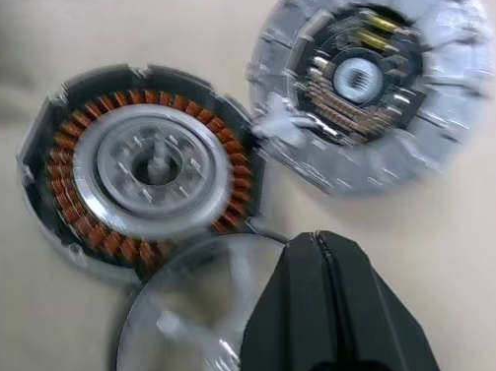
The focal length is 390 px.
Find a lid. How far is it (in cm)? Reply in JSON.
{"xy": [371, 67], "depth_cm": 15.2}
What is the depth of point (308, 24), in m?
0.159
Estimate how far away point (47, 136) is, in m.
0.143
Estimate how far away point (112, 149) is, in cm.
15.2
